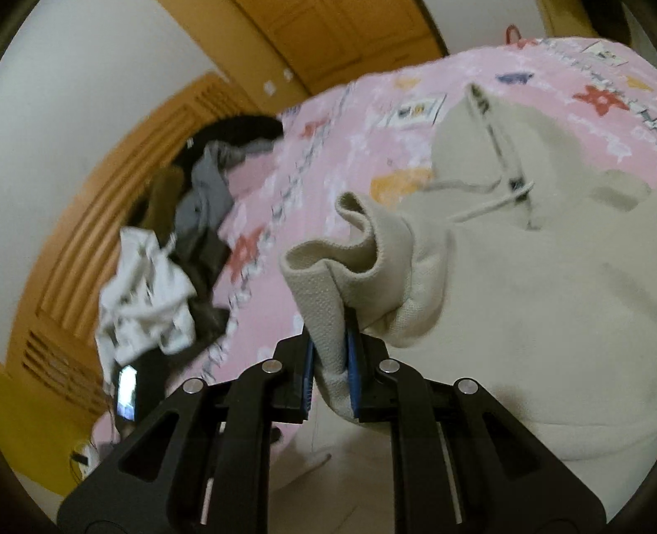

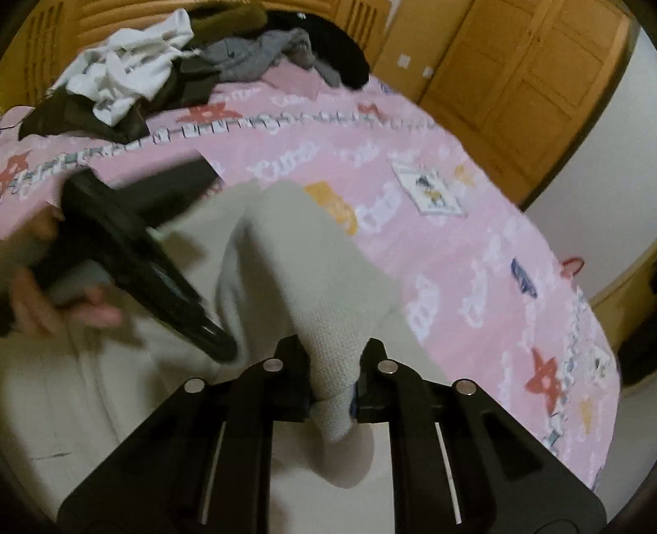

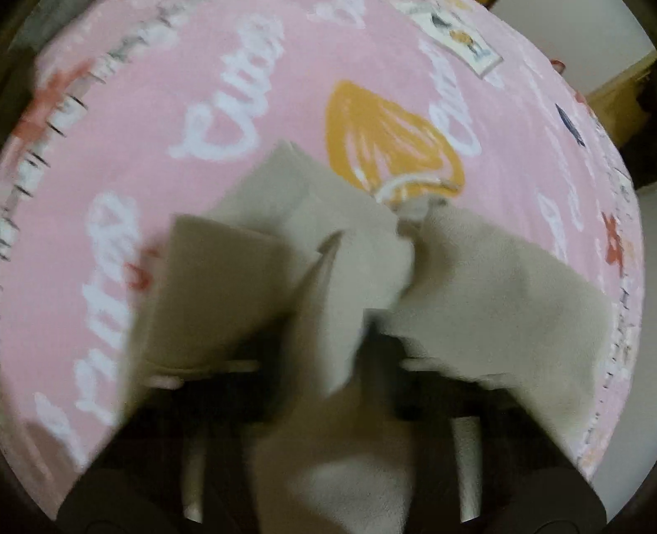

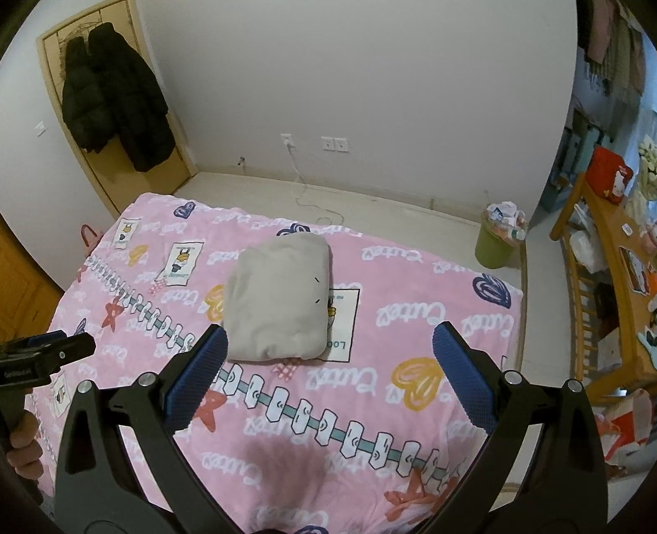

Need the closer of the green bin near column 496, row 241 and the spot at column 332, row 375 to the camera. I'd say the spot at column 332, row 375.
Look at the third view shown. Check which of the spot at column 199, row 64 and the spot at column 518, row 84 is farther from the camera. The spot at column 518, row 84 is the more distant one.
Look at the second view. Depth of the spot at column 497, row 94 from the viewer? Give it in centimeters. Roughly 101.0 cm.
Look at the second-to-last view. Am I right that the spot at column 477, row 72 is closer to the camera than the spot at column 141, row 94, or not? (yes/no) no
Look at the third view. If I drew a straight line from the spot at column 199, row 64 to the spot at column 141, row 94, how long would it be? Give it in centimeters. 4.9 cm or so.
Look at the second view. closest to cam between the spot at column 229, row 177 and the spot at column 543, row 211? The spot at column 229, row 177 is the nearer one.
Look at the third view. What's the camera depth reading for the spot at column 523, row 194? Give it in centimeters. That's 18.6 cm.
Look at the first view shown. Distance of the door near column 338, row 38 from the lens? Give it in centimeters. Looks like 114.0 cm.
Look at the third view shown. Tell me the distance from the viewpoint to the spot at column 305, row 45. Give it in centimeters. Approximately 15.0 cm.
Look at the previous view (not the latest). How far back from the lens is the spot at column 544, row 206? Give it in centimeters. It's about 19.4 cm away.
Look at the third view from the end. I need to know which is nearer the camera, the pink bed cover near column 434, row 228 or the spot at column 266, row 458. Should be the spot at column 266, row 458.
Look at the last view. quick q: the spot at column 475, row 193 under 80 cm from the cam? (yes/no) no
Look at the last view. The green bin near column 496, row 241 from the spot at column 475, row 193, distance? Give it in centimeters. I'd say 38.9 cm.
